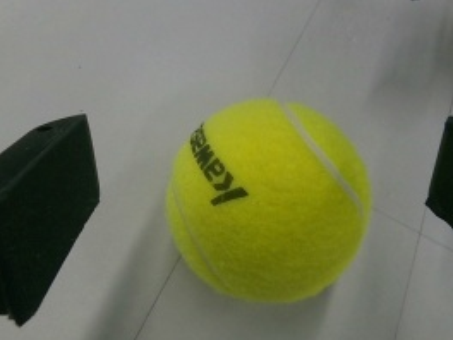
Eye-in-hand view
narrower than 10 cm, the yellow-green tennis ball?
Yes

